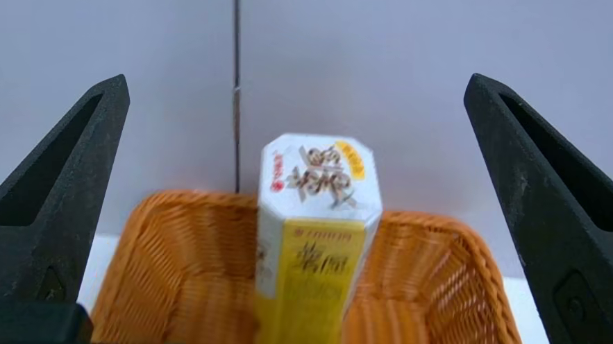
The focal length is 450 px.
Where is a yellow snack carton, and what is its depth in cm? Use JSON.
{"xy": [318, 184], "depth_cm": 23.1}
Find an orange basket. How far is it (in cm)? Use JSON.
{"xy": [430, 305], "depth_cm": 39.8}
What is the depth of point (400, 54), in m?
0.307
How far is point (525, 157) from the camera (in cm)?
8.9
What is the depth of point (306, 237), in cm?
22.0
